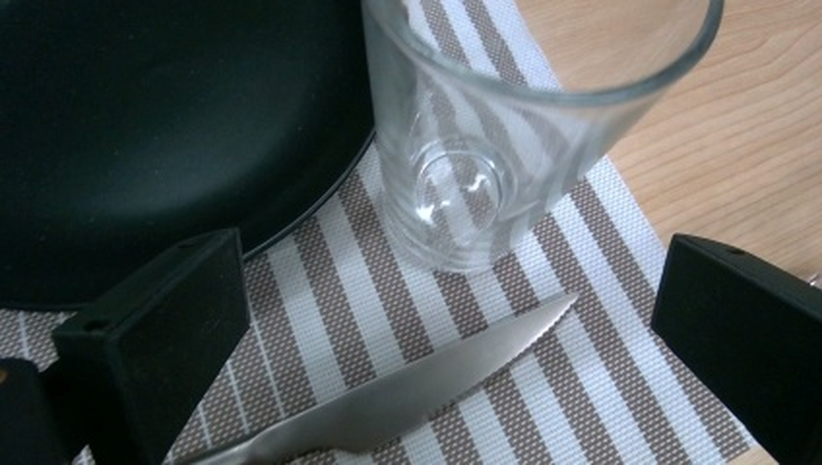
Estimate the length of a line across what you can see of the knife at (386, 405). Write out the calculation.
Physical span ≈ 2.1 cm
Endpoints: (375, 379), (400, 436)
Span in pixels = √((400 − 375)² + (436 − 379)²) = 62 px
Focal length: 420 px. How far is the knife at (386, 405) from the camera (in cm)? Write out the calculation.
Depth = focal length × physical span / span in pixels = 420 × 2.1 / 62 = 14.2 cm
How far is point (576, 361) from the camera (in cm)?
15.6
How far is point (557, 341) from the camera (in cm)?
15.8
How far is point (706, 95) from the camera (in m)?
0.202
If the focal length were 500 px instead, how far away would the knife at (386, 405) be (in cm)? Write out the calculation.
Depth = focal length × physical span / span in pixels = 500 × 2.1 / 62 = 16.9 cm
